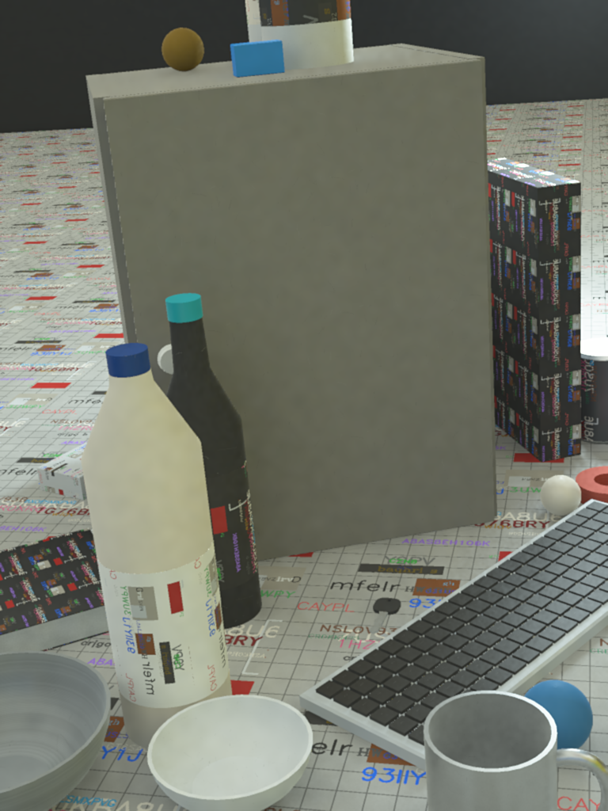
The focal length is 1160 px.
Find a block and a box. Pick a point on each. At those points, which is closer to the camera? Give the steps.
Block: pixel (257, 58), depth ≈ 107.4 cm
Box: pixel (536, 306), depth ≈ 127.6 cm
Depths: 107.4 < 127.6
Closer: block
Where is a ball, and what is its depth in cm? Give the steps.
Pixel: (560, 495)
Edge pixels: (540, 495), (580, 495)
Apparent span = 580 - 540 = 40 px
Actual span ≈ 4.0 cm
Depth = focal length · actual span / apparent span = 1160 · 4.0 / 40 = 116.0 cm
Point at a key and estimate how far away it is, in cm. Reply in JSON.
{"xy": [383, 611], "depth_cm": 105.4}
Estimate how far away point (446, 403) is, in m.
1.147
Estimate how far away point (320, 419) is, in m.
1.126
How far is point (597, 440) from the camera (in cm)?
136.5
